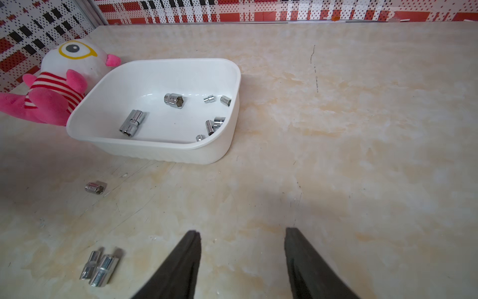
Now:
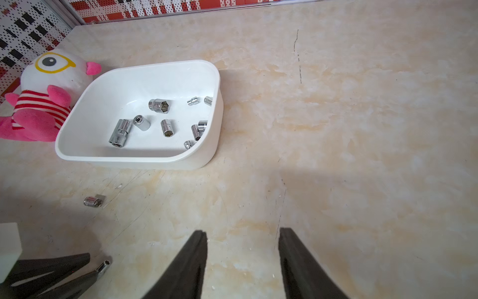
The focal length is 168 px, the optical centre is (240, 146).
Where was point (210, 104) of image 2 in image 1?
[226, 103]
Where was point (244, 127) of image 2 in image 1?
[259, 128]
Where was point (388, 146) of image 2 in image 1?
[408, 158]
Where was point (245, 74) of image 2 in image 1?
[261, 80]
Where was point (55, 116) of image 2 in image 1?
[69, 100]
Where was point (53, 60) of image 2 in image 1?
[76, 48]
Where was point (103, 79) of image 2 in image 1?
[123, 69]
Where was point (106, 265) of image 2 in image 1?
[100, 257]
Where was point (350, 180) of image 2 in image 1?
[369, 188]
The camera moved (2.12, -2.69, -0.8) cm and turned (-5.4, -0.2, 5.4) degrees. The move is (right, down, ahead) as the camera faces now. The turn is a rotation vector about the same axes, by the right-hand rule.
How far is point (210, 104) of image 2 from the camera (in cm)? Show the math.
Match in image 1: (226, 103)
Lens distortion: small
Corrected for the turn = (226, 103) rotated by (5.4, 0.2, -5.4) degrees = (221, 87)
Shift in y = 87 - 104 = -17 px
Pixels from centre = 87 - 146 = -59 px
Depth = (focal length * move down - pixels from centre * move ahead) / shift = (168 * (-2.69) - (-59) * (-0.8)) / (-17) = (-451.92 - 47.2) / (-17) = -499.12 / (-17) = 29.4 cm
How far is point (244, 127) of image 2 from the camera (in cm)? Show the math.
Match in image 1: (259, 128)
Lens distortion: small
Corrected for the turn = (259, 128) rotated by (5.4, 0.2, -5.4) degrees = (257, 110)
Shift in y = 110 - 127 = -17 px
Pixels from centre = 110 - 146 = -36 px
Depth = (focal length * move down - pixels from centre * move ahead) / shift = (168 * (-2.69) - (-36) * (-0.8)) / (-17) = (-451.92 - 28.8) / (-17) = -480.72 / (-17) = 28.3 cm
